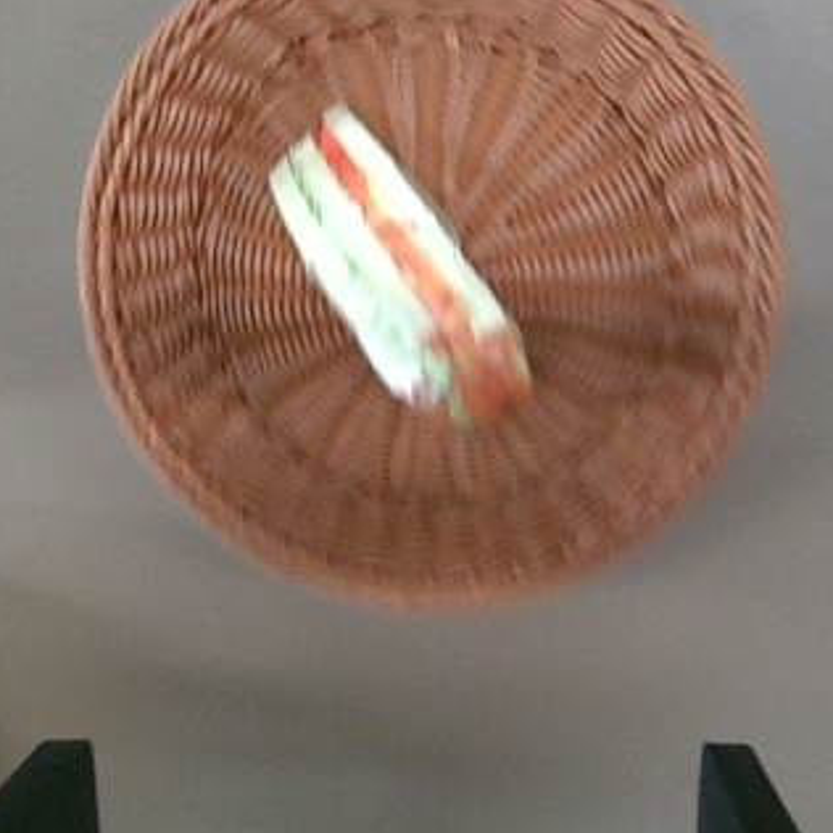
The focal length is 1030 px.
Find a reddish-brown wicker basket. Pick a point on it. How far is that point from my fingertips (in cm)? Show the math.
Where the fingertips would meet: pixel (405, 757), depth ~ 16.3 cm
Reddish-brown wicker basket: pixel (570, 119), depth ~ 44.4 cm
Ahead = object depth - fingertip depth = 44.4 - 16.3 = 28.1 cm
Right of the fingertips ~ 5.1 cm
Down from the fingertips ~ -18.7 cm
Total distance = sqrt(ahead**2 + right**2 + down**2) = sqrt(28.1**2 + 5.1**2 + (-18.7)**2) = 34.1 cm
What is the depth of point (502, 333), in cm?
36.1
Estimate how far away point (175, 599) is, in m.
0.536
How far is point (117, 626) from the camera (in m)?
0.543
